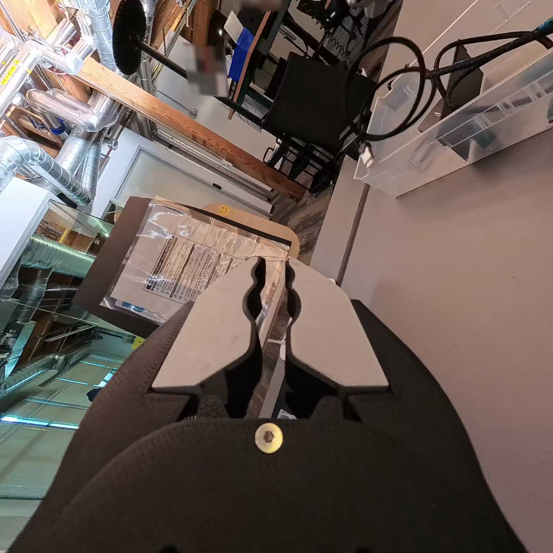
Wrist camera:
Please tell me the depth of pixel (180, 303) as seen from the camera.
0.462 metres
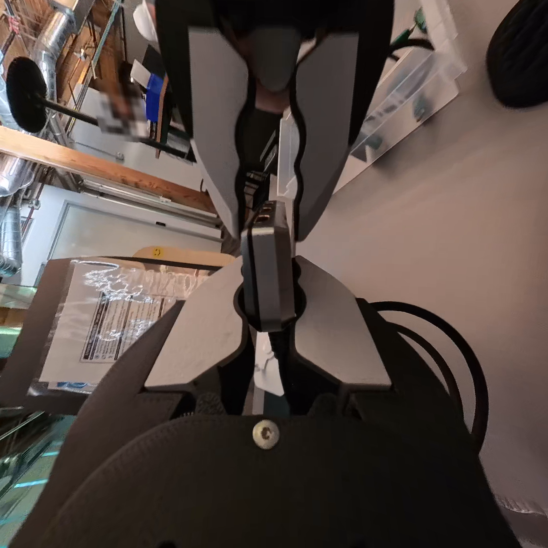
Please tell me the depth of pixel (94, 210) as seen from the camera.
3.626 metres
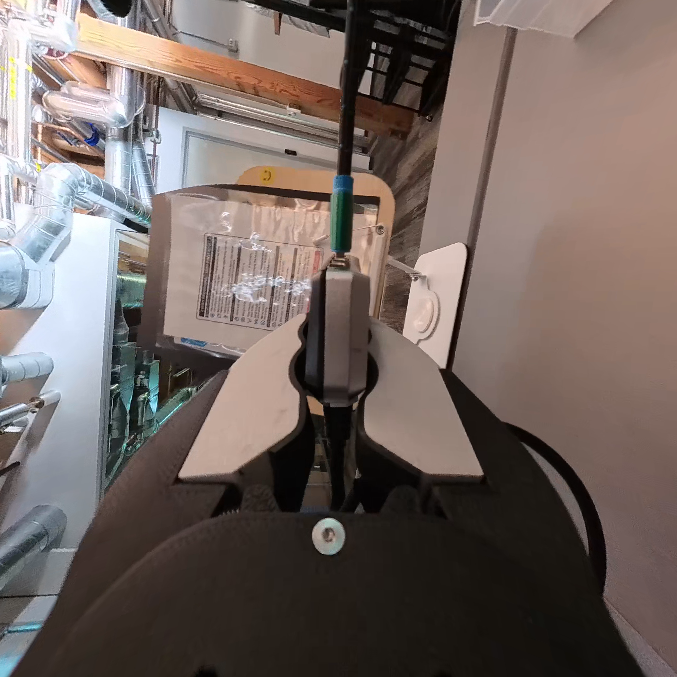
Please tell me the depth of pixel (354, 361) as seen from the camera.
0.083 metres
